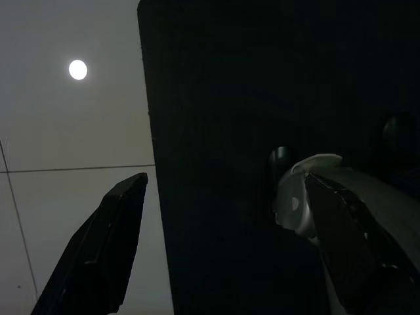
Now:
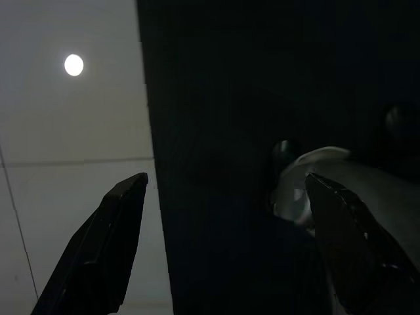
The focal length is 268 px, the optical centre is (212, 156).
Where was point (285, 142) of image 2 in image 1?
[282, 148]
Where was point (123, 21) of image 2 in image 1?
[126, 30]
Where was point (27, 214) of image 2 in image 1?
[29, 218]
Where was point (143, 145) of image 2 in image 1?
[144, 151]
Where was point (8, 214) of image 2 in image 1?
[10, 217]
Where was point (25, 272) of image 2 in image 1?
[25, 275]
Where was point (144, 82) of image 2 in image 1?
[146, 89]
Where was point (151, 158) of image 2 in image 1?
[153, 165]
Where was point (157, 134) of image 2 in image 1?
[158, 140]
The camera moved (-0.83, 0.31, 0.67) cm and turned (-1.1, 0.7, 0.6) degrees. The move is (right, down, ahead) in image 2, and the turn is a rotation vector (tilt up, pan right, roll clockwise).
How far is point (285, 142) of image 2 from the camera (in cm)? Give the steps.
In image 1: (282, 148)
Lens distortion: small
Corrected for the turn = (282, 148) rotated by (1.1, -0.7, -0.6) degrees = (278, 142)
Shift in x = 278 − 285 = -7 px, too small to triangulate
Estimated depth ≈ 58.3 cm
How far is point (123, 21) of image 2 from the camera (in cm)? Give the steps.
In image 1: (126, 30)
Lens distortion: small
Corrected for the turn = (126, 30) rotated by (1.1, -0.7, -0.6) degrees = (120, 24)
Shift in x = 120 − 123 = -3 px, too small to triangulate
Estimated depth ≈ 58.8 cm
